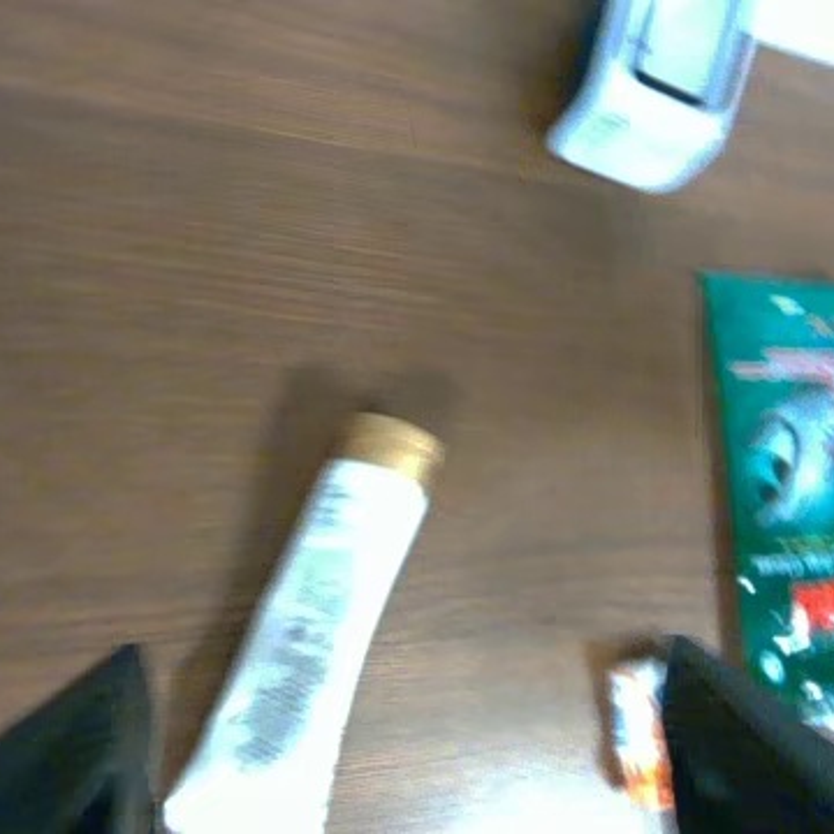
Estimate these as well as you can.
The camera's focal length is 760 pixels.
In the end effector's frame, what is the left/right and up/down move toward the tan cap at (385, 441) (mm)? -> 11mm left / 96mm down.
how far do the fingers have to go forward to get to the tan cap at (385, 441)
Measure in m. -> About 0.248m.
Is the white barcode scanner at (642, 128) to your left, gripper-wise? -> No.
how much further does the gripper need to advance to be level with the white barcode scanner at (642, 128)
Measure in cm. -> About 40.2cm.
